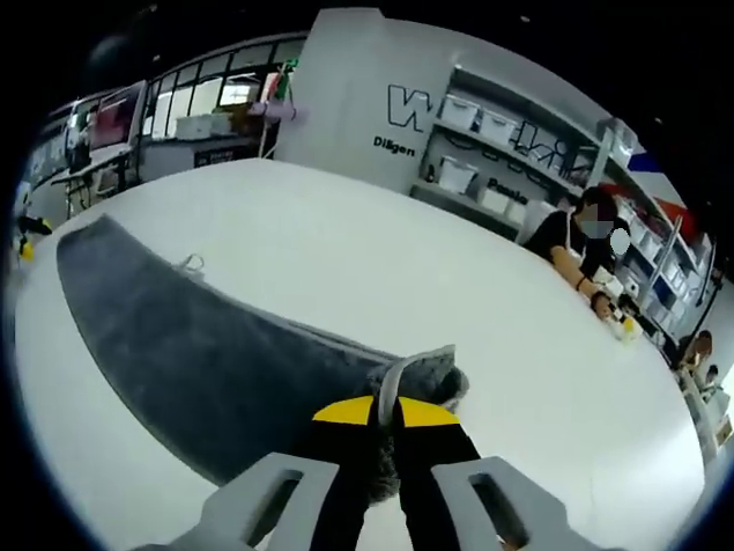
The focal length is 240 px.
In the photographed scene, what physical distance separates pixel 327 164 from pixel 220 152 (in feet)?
3.957

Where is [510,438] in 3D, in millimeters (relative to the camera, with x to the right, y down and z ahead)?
(143, 164, 175)

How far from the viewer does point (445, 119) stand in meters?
1.615

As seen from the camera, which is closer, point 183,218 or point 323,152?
point 183,218

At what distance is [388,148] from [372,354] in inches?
102.29

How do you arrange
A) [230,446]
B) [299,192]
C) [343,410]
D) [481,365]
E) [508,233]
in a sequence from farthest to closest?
1. [508,233]
2. [299,192]
3. [481,365]
4. [230,446]
5. [343,410]

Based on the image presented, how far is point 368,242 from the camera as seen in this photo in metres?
0.465

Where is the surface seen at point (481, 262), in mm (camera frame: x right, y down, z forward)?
(274, -34, 543)

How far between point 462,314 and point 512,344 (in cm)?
9.2

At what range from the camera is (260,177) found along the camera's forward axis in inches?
28.23

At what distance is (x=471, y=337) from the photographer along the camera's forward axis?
11.81 inches

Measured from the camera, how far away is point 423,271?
0.423 m

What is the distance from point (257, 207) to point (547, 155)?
283.3 cm

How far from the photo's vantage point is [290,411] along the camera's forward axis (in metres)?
0.152

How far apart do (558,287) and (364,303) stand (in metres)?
0.660

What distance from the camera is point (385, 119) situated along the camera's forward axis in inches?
87.93

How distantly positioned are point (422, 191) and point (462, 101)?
3.450ft

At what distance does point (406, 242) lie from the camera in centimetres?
51.4

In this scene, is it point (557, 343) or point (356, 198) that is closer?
point (557, 343)

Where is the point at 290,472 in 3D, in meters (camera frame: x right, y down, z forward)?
(-0.024, 0.060, 0.054)

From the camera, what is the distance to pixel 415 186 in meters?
2.380

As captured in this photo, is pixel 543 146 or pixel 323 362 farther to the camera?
pixel 543 146

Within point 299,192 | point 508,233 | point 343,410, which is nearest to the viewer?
point 343,410
